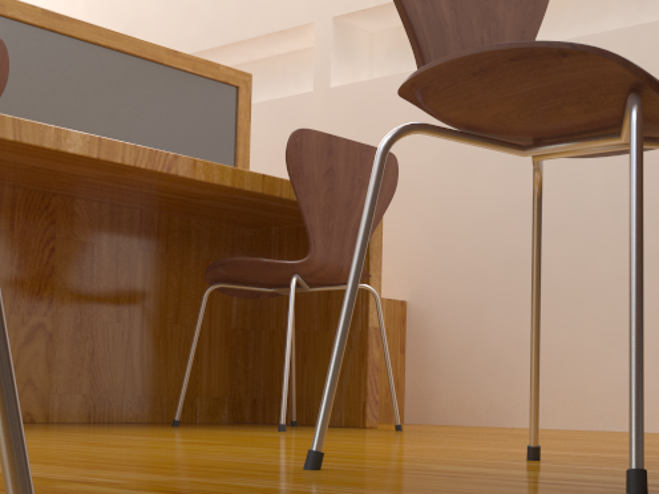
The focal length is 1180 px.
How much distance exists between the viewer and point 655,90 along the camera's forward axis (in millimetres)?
1043

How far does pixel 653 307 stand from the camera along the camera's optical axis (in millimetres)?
3370

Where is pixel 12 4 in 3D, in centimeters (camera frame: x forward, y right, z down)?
(295, -76, -58)

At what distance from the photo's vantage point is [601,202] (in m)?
3.53

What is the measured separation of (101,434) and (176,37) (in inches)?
123

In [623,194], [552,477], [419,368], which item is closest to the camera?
[552,477]

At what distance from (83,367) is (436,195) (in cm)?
147

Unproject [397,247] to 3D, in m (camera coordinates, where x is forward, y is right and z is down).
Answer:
(4.05, 0.24, 0.00)

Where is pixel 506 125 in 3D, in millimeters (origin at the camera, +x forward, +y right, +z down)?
(1212, 182, -124)

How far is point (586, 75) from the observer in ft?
3.54

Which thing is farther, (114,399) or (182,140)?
(182,140)

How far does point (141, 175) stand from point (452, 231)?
1.49 meters

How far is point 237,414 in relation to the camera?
3329mm

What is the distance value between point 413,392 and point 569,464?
2545mm

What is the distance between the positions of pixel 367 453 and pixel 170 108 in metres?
1.91

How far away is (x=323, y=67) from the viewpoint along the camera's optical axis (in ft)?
14.4

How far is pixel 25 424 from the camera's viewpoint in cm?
272

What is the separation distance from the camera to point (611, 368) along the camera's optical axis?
3.43 meters

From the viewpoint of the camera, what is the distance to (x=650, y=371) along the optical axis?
11.0 feet

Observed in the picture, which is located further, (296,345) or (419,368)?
(419,368)

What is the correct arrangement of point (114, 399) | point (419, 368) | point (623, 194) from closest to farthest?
point (114, 399) → point (623, 194) → point (419, 368)

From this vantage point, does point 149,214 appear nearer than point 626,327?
Yes

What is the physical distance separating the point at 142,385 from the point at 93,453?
170 centimetres
